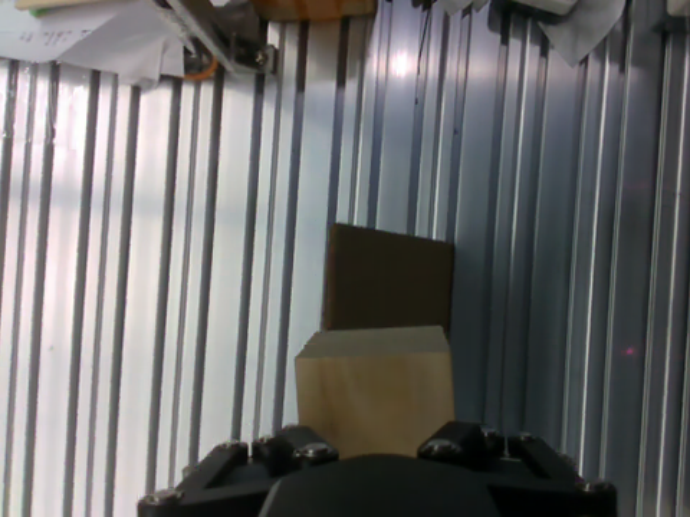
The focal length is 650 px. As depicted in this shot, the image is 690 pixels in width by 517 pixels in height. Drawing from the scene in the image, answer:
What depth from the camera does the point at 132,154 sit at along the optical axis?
0.656m

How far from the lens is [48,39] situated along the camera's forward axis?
2.064 feet

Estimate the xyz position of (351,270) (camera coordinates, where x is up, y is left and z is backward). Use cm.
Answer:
(-0.8, -0.4, -41.5)

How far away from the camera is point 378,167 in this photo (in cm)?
64.5

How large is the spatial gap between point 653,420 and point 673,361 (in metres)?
0.062

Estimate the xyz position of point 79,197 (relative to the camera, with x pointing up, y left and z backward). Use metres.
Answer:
(0.060, 0.259, -0.659)

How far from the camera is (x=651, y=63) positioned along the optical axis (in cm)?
62.9

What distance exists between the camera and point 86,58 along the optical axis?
0.622m

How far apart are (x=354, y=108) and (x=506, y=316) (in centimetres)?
25.7

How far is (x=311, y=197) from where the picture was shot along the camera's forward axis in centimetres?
64.8

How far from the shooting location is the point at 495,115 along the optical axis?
63.8 centimetres

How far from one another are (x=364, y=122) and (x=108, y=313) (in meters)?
0.314

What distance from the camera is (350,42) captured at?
25.40 inches

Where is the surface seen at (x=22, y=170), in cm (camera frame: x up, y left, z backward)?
(8.7, 31.4, -66.1)

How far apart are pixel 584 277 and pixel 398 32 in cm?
30.7

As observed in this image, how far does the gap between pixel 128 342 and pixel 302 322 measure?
0.561ft

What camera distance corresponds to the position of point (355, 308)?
42.6cm

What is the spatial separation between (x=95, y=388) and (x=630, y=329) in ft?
1.743
